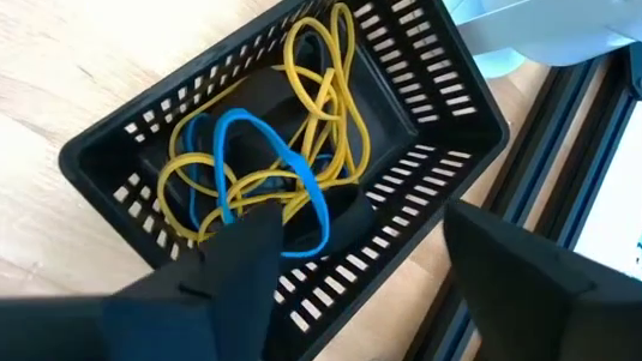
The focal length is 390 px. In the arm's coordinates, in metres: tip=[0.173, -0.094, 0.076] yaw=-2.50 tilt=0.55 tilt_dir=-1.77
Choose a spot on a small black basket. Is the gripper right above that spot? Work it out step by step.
Small black basket: at (431, 114)
Going straight down, the gripper lands at: (286, 189)
Offset right in the picture ≈ 0.085 m
Offset up in the picture ≈ 0.038 m
Picture right, in the arm's axes = (cos(yaw), sin(yaw)) = (cos(-2.50), sin(-2.50)) = (-0.801, -0.598)
Picture up, in the arm's axes = (-sin(yaw), cos(yaw)) = (0.598, -0.801)
Move = offset right × picture right + offset up × picture up = 0.085 × (-0.801, -0.598) + 0.038 × (0.598, -0.801) = (-0.045, -0.081) m
Goal = tip + move = (0.173, -0.094) + (-0.045, -0.081) = (0.128, -0.175) m
Distance to move = √((-0.045)² + (-0.081)²) = 0.093 m
Lined up (within 0.02 m)? 0.093 ≥ 0.02, so no
